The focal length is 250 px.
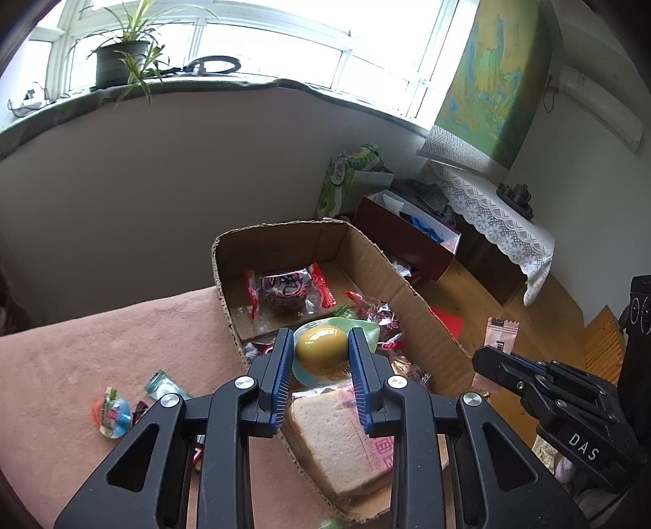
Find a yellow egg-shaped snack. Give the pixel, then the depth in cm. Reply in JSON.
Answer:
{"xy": [322, 348], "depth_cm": 11.2}

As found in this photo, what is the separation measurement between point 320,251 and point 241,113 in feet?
1.446

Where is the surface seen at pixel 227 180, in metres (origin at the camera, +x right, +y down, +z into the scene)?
(-0.247, -0.240, 0.605)

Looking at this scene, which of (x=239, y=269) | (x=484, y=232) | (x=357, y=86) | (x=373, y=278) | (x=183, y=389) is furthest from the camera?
(x=357, y=86)

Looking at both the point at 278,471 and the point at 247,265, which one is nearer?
the point at 278,471

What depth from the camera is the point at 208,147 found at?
510 mm

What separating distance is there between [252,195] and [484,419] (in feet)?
2.385

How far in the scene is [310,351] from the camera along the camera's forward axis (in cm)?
11.3

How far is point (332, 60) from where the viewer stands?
3.694 feet

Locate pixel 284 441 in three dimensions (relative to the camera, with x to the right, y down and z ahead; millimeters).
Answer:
(-20, 95, 115)

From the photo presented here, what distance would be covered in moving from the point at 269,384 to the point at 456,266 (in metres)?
1.056

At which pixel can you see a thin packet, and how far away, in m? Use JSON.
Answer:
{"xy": [501, 332], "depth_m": 0.127}

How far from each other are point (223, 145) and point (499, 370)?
65.3 cm

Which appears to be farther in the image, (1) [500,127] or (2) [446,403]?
(1) [500,127]

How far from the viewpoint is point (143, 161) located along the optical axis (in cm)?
42.8

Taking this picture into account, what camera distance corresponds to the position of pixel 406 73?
4.480 feet

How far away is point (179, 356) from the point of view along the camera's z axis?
0.189 m

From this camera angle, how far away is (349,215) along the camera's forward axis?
0.792 meters

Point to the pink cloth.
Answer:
(102, 358)

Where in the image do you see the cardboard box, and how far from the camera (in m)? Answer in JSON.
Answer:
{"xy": [366, 261], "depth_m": 0.288}

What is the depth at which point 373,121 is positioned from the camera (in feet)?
2.334
